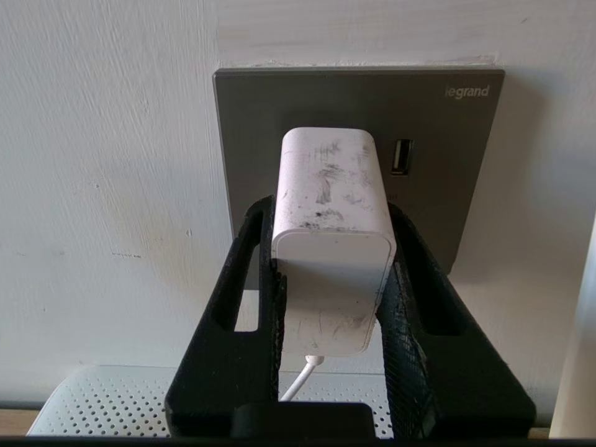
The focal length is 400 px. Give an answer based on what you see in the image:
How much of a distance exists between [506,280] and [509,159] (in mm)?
55

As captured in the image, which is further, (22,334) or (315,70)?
(22,334)

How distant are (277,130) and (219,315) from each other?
2.83 inches

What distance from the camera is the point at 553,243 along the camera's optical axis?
0.523ft

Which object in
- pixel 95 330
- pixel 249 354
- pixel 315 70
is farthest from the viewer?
pixel 95 330

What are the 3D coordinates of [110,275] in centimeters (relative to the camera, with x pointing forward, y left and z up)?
(18.1, 8.5, -2.4)

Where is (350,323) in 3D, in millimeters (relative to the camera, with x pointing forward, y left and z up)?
(114, -15, -28)

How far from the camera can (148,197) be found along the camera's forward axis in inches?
6.26

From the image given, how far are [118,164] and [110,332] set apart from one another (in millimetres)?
94

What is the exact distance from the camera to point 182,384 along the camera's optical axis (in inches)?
2.72

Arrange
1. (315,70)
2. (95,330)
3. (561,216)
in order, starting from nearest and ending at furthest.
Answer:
(315,70), (561,216), (95,330)

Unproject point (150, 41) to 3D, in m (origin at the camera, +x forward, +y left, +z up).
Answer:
(0.130, 0.048, 0.059)

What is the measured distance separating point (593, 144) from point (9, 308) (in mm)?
260

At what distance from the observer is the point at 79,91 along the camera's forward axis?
5.48 inches

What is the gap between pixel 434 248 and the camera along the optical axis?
0.158 m

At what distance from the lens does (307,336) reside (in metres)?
0.117

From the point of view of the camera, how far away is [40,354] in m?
0.211

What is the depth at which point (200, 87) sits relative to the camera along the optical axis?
13.7cm

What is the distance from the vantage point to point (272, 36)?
12.7 cm

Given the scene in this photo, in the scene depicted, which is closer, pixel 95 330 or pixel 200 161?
pixel 200 161

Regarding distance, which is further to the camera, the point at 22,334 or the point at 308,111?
the point at 22,334

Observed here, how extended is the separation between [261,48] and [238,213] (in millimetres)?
58

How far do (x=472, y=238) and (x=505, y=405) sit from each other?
0.339 feet
